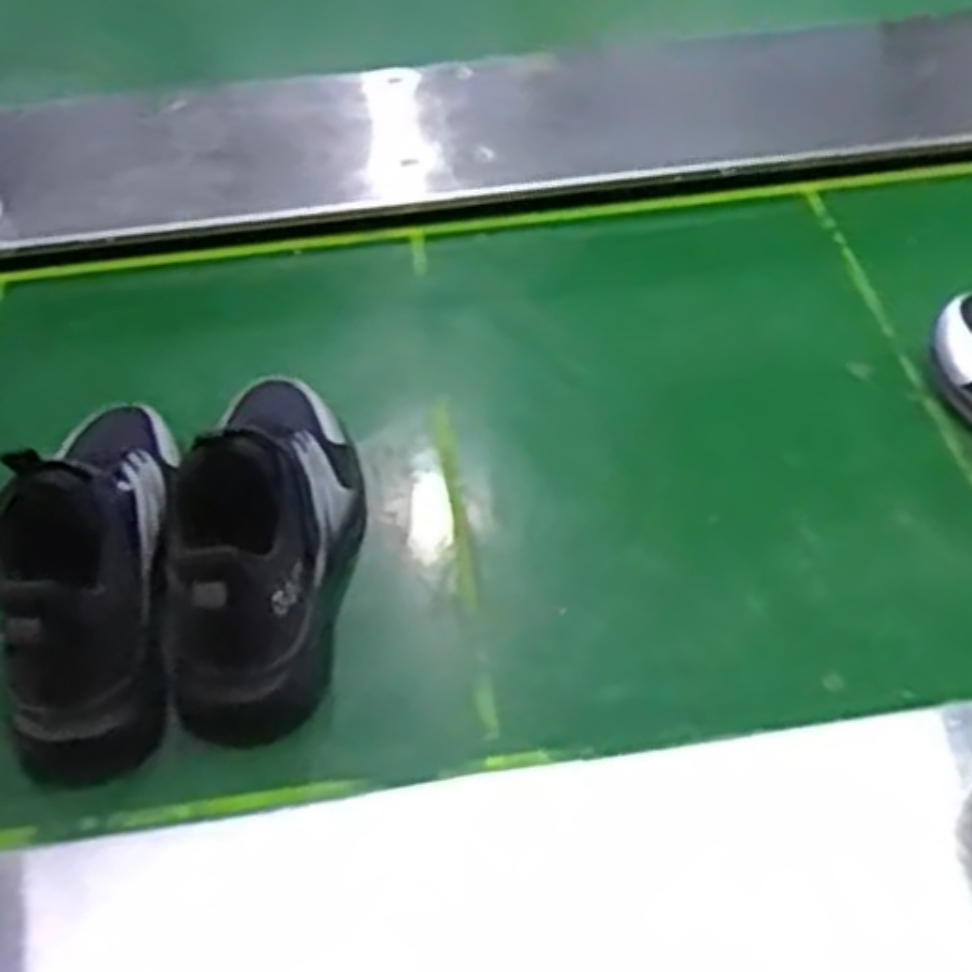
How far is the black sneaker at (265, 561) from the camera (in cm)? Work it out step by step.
Edge pixels: (291, 377), (226, 747)
Actual span parallel to the image plane: about 21.4 cm
Apparent span = sqrt((291 - 226)^2 + (747 - 377)^2) = 376 px
Focal length: about 1320 px
Depth = focal length * actual span / apparent span = 1320 * 21.4 / 376 = 75.1 cm
